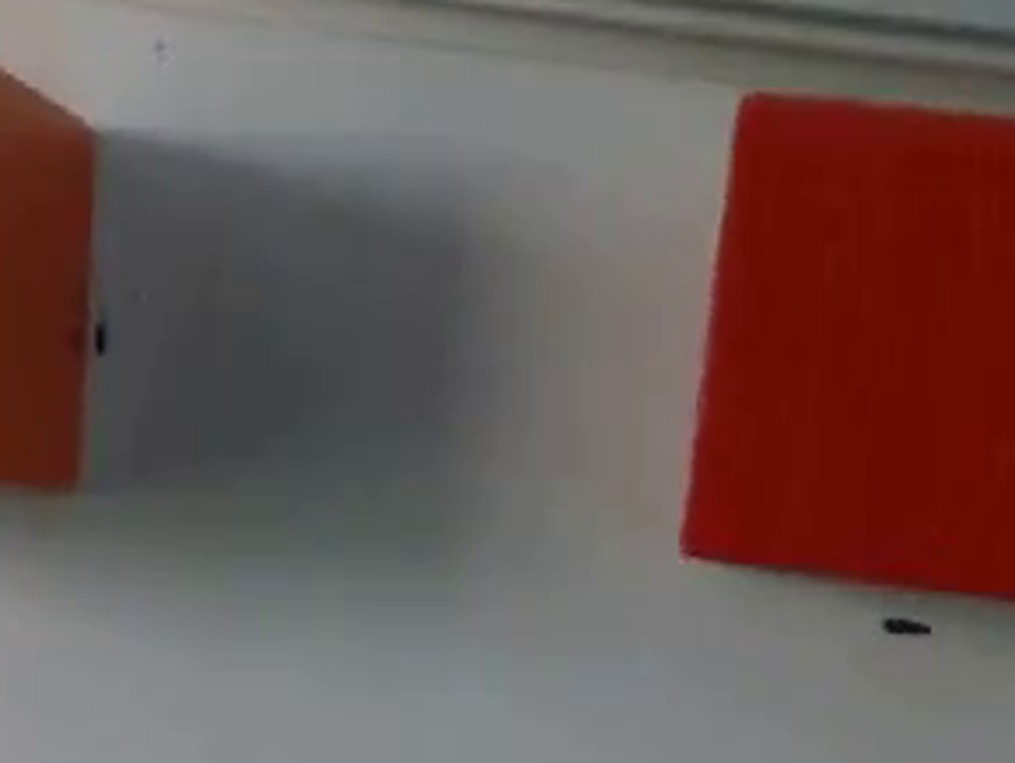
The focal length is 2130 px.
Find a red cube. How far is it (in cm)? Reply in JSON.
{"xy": [953, 351], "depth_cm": 20.3}
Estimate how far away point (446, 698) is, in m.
0.261
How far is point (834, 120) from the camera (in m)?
0.207
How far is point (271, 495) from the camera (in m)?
0.266
